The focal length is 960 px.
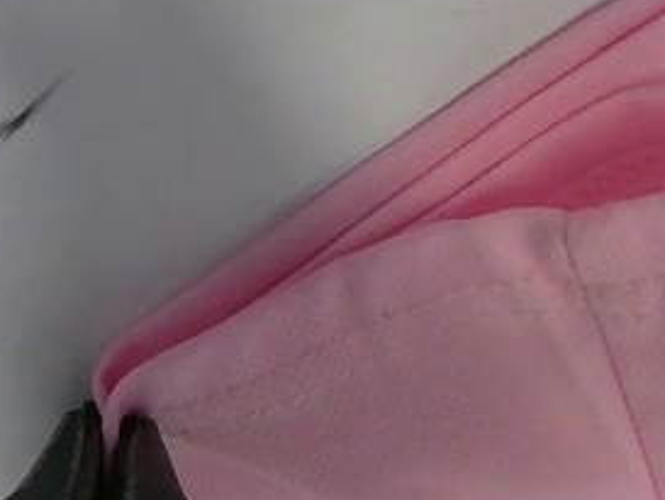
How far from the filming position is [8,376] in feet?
0.45

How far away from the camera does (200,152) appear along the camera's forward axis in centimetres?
13.0

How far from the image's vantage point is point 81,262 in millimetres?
133

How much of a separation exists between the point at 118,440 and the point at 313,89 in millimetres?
54

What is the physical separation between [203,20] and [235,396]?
0.06 metres

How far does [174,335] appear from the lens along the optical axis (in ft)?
0.47

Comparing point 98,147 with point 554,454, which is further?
point 554,454

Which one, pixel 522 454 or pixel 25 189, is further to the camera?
pixel 522 454

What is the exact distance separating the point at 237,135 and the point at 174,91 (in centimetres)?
1.1

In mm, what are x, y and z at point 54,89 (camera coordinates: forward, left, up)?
(119, 35, 21)

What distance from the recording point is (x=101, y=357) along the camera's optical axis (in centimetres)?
14.2

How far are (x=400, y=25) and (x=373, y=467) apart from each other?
0.239 ft

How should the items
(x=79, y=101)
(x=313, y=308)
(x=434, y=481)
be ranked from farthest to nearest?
(x=434, y=481) → (x=313, y=308) → (x=79, y=101)

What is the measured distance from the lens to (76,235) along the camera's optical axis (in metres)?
0.13

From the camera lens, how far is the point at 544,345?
0.16 m

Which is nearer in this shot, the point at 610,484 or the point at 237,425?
the point at 237,425

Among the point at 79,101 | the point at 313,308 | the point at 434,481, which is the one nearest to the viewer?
the point at 79,101

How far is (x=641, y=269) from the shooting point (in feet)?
0.50

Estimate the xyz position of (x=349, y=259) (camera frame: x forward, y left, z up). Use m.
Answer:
(0.143, -0.002, -0.002)

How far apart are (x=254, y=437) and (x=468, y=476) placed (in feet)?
0.13

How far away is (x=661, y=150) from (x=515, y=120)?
0.02 meters

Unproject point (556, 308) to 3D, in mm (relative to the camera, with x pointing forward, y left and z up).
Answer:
(153, -33, -9)

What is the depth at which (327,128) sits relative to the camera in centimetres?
13.3
